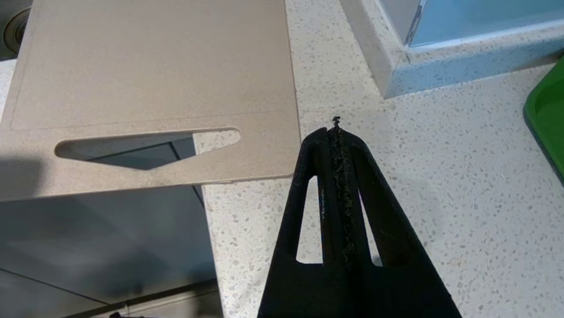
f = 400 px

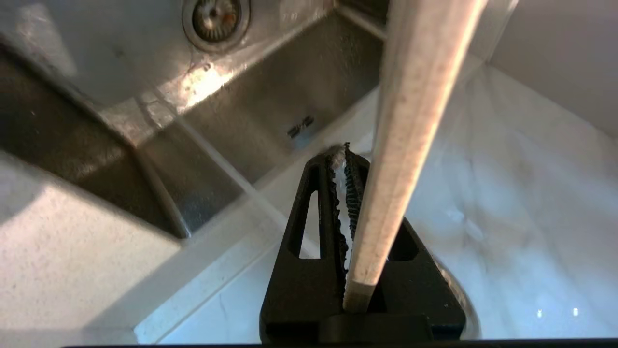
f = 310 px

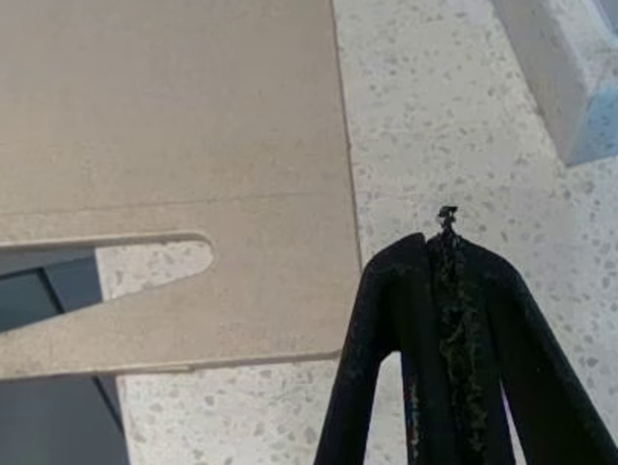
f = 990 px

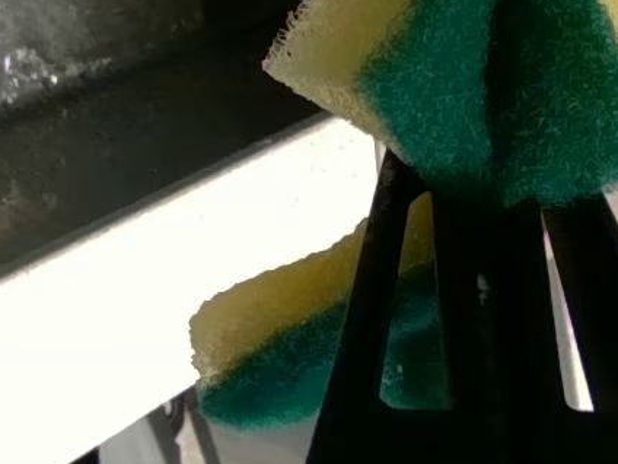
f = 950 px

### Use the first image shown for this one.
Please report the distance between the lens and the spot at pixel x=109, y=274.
I'd estimate 0.700 m.

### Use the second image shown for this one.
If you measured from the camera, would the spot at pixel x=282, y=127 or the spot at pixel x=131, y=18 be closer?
I'd say the spot at pixel x=131, y=18.

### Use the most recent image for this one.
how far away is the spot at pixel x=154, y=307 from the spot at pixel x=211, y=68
~0.225 m

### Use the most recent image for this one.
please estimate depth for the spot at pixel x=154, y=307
About 0.484 m from the camera.

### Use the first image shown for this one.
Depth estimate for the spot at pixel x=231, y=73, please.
Maybe 0.369 m.

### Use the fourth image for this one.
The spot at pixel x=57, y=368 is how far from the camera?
It's 0.457 m away.

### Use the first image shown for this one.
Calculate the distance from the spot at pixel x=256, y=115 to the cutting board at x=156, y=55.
Around 0.116 m, point to point.

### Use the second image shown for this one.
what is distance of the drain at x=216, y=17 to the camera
It's roughly 0.462 m from the lens.

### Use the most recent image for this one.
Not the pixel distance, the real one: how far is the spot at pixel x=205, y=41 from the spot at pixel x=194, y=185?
About 0.236 m apart.

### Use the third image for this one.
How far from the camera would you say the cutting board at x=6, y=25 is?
It's 0.393 m away.

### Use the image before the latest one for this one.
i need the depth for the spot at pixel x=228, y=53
Roughly 0.386 m.

